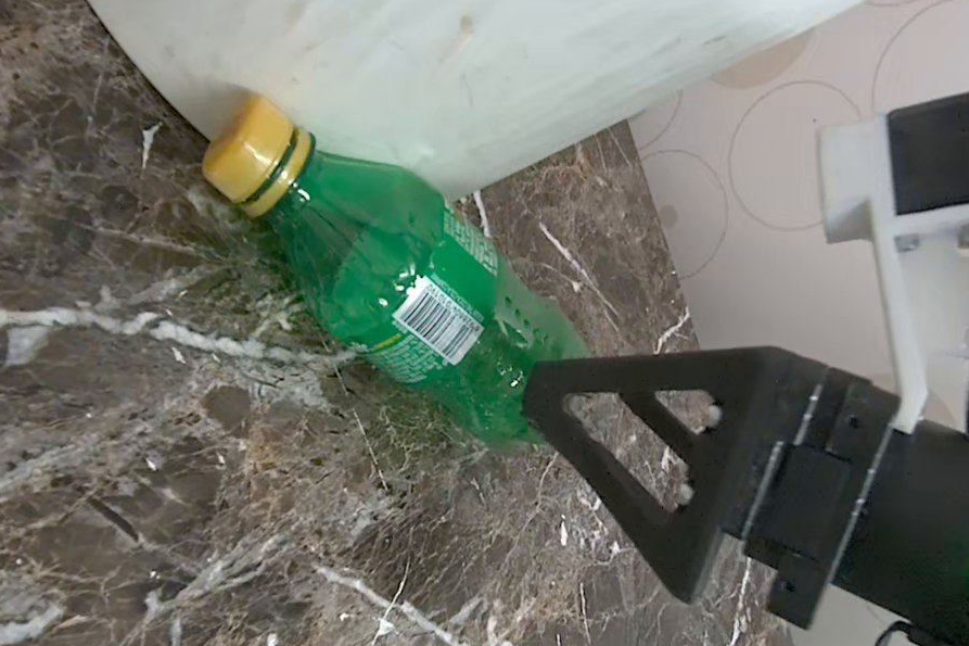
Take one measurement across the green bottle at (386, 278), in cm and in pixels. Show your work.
Actual size ≈ 5.6 cm
Edge pixels: (338, 339), (446, 205)
Size in the image = √((446 - 338)² + (339 - 205)²) = 172 px
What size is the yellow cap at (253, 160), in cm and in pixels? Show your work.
Actual size ≈ 2.9 cm
Edge pixels: (226, 197), (288, 117)
Size in the image = √((288 - 226)² + (197 - 117)²) = 101 px
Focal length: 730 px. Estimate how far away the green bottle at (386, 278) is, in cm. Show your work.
Distance = focal length · actual size / size in the image = 730 · 5.6 / 172 = 23.8 cm
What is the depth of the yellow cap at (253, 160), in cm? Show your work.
Distance = focal length · actual size / size in the image = 730 · 2.9 / 101 = 21.0 cm
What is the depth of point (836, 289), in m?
0.580
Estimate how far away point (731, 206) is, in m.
0.608
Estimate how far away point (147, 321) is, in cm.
22.0
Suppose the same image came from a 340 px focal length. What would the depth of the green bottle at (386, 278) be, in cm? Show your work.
Distance = focal length · actual size / size in the image = 340 · 5.6 / 172 = 11.1 cm
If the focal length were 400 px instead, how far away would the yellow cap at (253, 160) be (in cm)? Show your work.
Distance = focal length · actual size / size in the image = 400 · 2.9 / 101 = 11.5 cm
